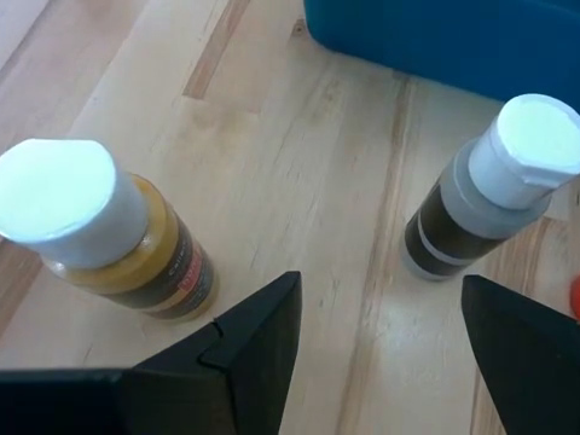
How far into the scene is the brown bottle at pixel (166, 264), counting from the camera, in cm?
12 centimeters
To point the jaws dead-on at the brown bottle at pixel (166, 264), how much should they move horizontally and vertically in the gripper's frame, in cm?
Left 6 centimeters, up 0 centimeters
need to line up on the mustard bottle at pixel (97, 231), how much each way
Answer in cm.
Left 7 centimeters, up 2 centimeters
